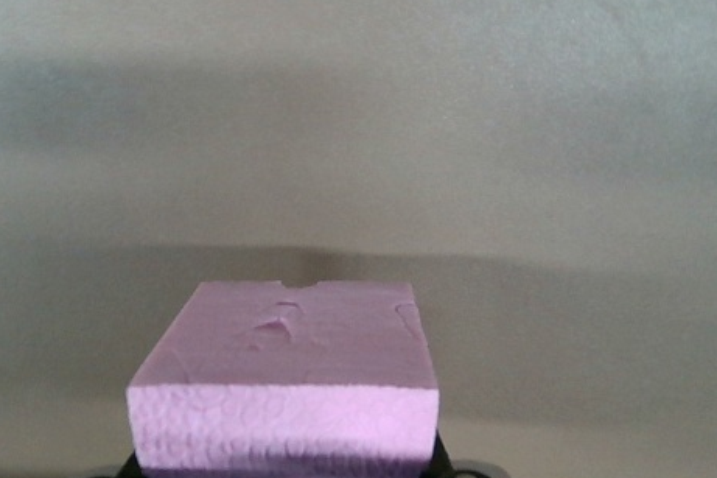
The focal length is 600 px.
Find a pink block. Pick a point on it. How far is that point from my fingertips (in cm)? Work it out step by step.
Where the fingertips would meet: at (296, 424), depth ≈ 16.4 cm
Pink block: at (286, 404), depth ≈ 11.2 cm
Forward = object depth - fingertip depth = 11.2 - 16.4 = -5.2 cm
Right of the fingertips ≈ 0.2 cm
Down from the fingertips ≈ -2.3 cm
Total distance = √(forward² + right² + down²) = √((-5.2)² + 0.2² + (-2.3)²) = 5.7 cm
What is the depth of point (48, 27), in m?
0.21
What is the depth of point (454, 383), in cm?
23.2
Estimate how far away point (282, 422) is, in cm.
11.3
